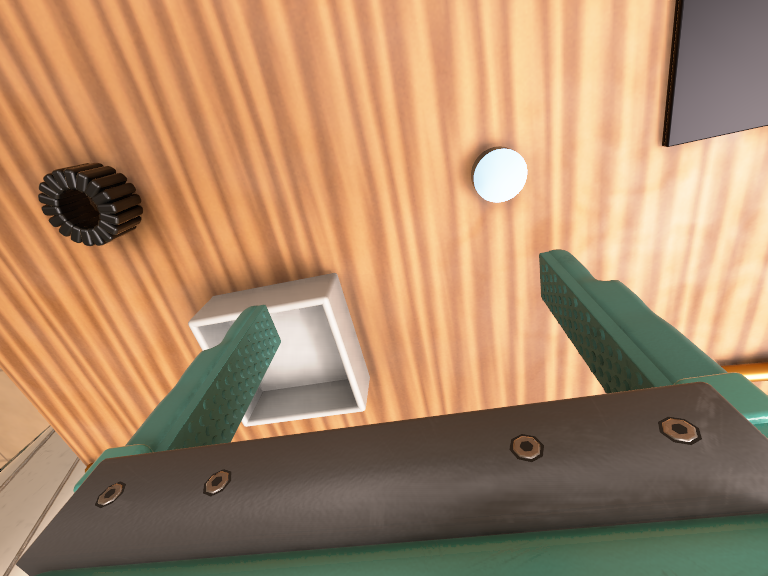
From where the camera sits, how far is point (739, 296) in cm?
23.2

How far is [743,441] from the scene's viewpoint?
48mm

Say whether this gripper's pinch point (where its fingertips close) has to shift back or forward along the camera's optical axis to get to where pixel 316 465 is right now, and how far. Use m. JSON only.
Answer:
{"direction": "back", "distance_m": 0.092}

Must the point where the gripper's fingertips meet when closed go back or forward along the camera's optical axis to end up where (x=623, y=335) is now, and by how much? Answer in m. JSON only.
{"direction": "back", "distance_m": 0.063}

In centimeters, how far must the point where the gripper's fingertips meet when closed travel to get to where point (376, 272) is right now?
8.9

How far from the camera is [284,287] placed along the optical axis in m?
0.236

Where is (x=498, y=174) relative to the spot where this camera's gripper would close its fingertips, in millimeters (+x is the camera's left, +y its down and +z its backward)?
(-55, -66, -45)

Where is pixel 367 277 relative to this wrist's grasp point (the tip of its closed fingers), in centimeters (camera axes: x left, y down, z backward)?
(1.7, -1.2, -8.8)

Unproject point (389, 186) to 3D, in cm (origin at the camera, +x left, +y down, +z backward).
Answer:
(-0.3, -5.9, -21.3)

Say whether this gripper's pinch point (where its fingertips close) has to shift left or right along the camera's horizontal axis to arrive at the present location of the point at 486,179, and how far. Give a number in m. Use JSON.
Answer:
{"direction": "right", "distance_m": 0.049}

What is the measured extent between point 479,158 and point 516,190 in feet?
0.087

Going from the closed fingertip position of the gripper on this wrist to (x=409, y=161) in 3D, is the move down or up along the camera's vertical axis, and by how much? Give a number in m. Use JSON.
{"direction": "up", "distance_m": 0.076}

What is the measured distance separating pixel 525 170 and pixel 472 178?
0.090 feet

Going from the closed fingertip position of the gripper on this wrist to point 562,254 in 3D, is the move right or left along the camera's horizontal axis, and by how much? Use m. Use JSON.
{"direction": "right", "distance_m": 0.057}

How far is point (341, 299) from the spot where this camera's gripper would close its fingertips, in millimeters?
92

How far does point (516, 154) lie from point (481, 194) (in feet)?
0.085

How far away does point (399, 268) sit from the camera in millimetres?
237

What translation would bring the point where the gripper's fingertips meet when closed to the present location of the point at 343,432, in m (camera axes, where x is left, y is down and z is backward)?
(0.014, 0.020, 0.087)

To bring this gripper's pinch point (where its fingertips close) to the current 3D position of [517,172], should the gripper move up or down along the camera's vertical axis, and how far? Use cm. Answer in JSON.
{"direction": "up", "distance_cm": 6.6}

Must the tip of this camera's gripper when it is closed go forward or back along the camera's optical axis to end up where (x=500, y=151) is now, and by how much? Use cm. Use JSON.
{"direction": "forward", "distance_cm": 4.0}
